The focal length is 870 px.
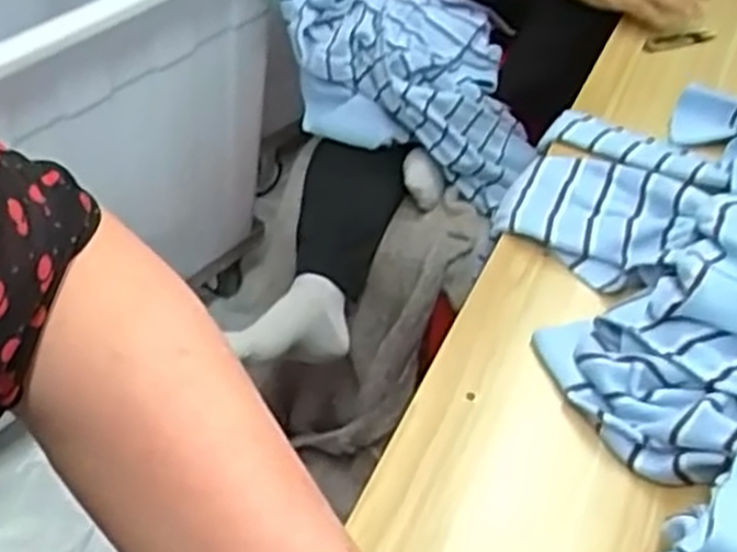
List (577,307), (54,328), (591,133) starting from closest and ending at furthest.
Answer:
(54,328)
(577,307)
(591,133)

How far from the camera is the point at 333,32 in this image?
113.8 centimetres

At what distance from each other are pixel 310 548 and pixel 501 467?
0.44 meters

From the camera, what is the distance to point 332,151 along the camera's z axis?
1.18 metres

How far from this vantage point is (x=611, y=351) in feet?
2.26

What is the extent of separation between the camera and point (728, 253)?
683mm

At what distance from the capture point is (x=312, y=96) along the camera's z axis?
1.17 metres

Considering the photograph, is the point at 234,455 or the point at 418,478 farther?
the point at 418,478

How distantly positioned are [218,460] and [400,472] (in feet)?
1.40

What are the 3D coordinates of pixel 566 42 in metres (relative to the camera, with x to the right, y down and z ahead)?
(0.258, -0.306, 1.149)

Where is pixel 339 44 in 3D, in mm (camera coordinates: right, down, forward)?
(-38, -303, 1134)

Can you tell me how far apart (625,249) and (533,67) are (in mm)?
536

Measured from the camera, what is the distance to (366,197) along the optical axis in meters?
1.17

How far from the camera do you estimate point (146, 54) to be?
1217mm

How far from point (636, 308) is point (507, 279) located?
0.11 m

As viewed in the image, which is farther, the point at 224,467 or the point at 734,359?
the point at 734,359

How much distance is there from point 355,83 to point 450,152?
0.507ft

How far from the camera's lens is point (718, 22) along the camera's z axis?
3.431 feet

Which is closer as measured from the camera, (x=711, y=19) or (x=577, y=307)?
(x=577, y=307)

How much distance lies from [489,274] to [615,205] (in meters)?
0.14

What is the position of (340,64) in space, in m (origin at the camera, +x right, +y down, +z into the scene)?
(-0.037, -0.279, 1.143)

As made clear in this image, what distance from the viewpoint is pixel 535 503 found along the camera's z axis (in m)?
0.66

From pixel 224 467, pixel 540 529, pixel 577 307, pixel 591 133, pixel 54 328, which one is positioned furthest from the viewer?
pixel 591 133
